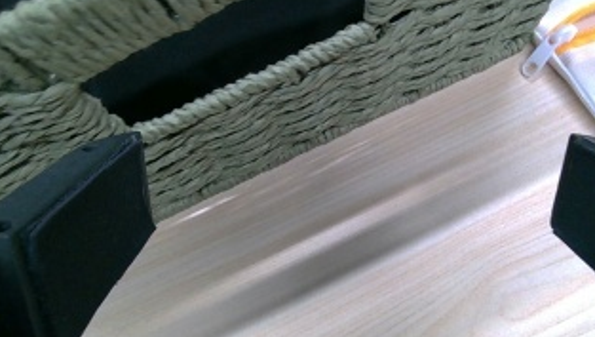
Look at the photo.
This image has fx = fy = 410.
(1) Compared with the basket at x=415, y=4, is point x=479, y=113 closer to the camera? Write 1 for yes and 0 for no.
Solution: 0
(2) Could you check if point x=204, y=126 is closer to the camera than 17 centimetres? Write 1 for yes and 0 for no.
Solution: 1
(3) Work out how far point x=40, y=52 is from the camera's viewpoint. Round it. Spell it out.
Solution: nine centimetres
